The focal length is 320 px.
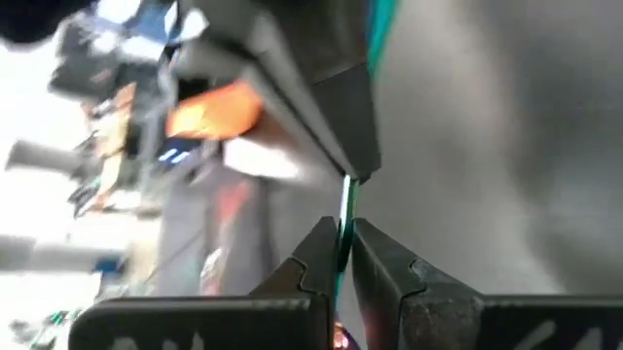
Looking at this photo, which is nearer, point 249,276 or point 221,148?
point 249,276

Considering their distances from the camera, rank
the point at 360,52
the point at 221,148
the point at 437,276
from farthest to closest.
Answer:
1. the point at 221,148
2. the point at 360,52
3. the point at 437,276

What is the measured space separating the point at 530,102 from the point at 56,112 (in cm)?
419.1

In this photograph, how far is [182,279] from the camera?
41.9cm

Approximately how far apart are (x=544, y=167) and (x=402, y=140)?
87 millimetres

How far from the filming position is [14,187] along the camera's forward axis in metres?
3.07

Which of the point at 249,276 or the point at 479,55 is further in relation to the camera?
the point at 249,276

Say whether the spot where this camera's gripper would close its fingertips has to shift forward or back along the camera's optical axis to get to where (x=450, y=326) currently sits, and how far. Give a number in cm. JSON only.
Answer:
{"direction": "back", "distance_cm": 6.7}

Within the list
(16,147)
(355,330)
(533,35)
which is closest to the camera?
(533,35)

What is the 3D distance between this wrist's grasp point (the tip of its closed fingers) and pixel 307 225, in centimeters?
17.9

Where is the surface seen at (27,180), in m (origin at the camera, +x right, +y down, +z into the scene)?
(-2.867, 0.023, 3.115)

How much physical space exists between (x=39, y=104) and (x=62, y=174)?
737 mm

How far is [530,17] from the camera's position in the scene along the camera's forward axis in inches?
6.41

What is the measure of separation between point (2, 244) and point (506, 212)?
13.967 ft

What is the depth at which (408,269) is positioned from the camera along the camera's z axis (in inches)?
2.68

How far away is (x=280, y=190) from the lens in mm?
333

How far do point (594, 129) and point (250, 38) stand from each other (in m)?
0.15

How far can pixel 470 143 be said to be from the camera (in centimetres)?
17.7

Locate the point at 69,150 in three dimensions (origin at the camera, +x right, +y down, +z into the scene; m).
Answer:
(-2.576, -0.293, 3.278)

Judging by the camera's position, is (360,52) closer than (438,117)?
Yes

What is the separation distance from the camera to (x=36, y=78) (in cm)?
316.3

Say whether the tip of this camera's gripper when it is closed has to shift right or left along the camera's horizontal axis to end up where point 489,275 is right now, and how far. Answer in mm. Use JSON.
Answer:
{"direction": "right", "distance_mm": 78}

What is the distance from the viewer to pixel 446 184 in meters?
0.18

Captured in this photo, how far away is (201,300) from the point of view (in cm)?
3.5

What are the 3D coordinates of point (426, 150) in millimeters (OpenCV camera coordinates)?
(71, -18, 199)

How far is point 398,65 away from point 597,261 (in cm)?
16.5

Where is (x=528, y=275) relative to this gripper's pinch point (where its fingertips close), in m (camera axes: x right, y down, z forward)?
(0.089, 0.026, 0.035)
